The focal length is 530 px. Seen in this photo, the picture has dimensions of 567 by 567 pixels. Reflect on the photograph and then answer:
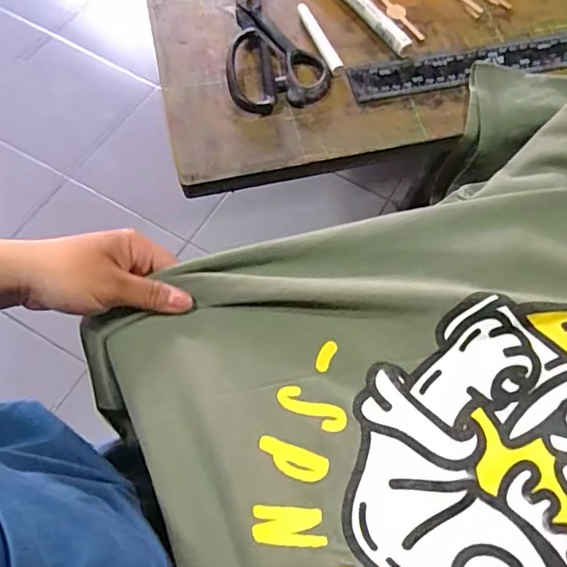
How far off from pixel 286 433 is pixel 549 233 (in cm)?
22.6

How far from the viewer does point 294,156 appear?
16.64 inches

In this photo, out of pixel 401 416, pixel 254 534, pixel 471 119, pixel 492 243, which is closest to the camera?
pixel 254 534

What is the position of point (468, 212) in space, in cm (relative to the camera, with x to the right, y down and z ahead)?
(13.2, -5.0, 36.3)

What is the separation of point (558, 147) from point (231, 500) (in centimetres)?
34.7

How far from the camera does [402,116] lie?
43.7cm

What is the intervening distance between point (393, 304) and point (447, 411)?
0.08m

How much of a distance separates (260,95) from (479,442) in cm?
31.4

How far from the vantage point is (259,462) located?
0.31 metres

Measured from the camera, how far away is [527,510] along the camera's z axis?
0.946 feet

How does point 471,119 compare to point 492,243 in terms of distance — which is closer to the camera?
point 492,243

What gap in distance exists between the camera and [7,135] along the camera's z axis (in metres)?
2.15

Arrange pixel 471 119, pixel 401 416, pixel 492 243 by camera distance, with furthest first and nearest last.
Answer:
pixel 471 119, pixel 492 243, pixel 401 416

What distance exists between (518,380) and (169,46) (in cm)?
39.9

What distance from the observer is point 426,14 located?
489 millimetres

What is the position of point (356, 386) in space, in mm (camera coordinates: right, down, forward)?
(48, 66, 329)

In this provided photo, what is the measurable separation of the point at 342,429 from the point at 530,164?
0.26 m

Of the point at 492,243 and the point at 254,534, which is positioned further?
the point at 492,243

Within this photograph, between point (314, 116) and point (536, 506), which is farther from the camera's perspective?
point (314, 116)

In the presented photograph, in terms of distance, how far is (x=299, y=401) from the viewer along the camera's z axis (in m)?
0.33

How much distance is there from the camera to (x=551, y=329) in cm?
33.2

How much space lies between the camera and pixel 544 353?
0.33m

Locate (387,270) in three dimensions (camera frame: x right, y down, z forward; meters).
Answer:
(0.074, -0.009, 0.360)
